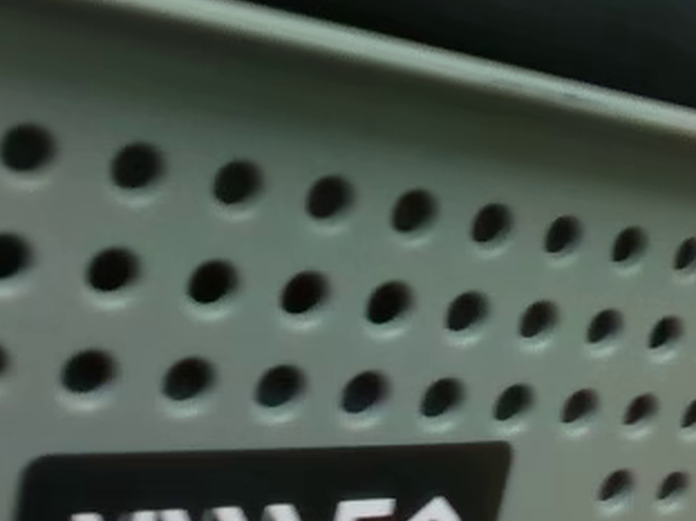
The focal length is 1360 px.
Query: What is the depth value of the spot at column 618, row 41? No need to be exact.
Result: 6 inches.
Query: How much distance separates the camera from the spot at column 587, row 446? No need to be exact.
Result: 7 inches.
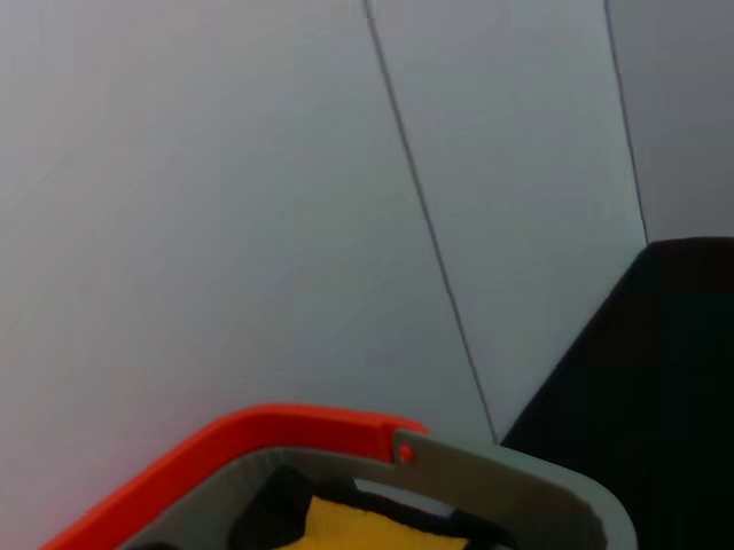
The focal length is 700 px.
Query: What is the depth value of the spot at column 190, row 89? No need to be exact.
Result: 15 inches.
Query: How much distance separates the camera from the towel located at column 367, row 526? No need to be exact.
Result: 13 inches.
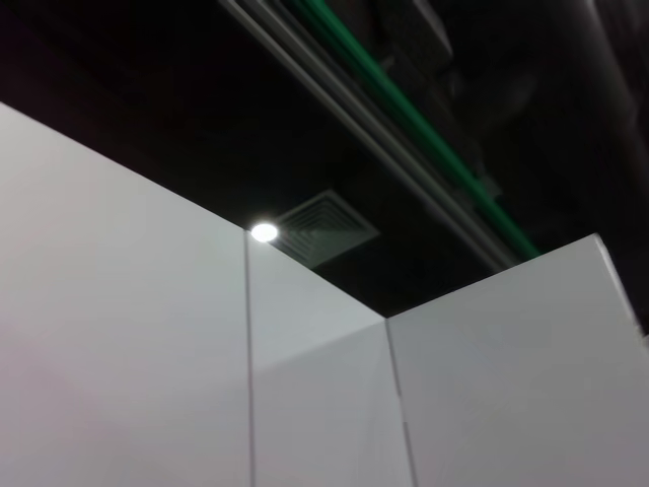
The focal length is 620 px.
Query: What is the depth value of the spot at column 432, row 131? No need to be exact.
Result: 107 inches.
Query: How much distance separates the camera from the spot at column 309, row 199? No need to be exact.
Result: 121 inches.
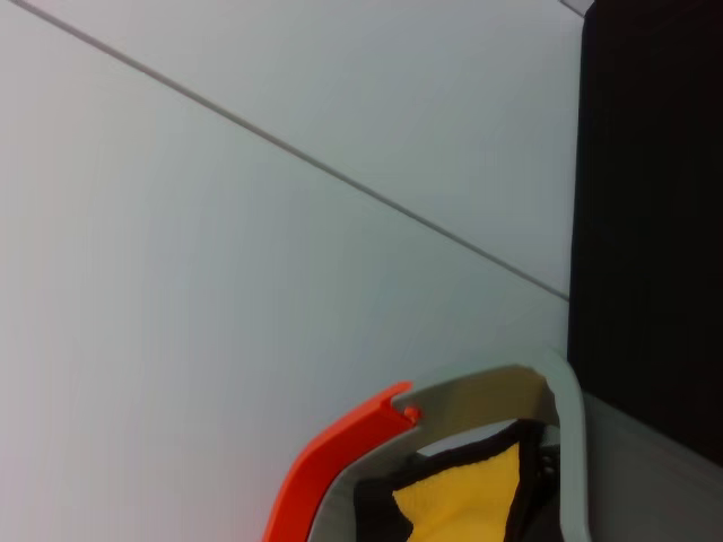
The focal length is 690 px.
Query: What is the depth value of the spot at column 366, row 163? No need to be exact.
Result: 21 inches.
Query: How much distance separates the camera from the tablecloth located at column 655, row 226? No need to be exact.
Result: 20 inches.
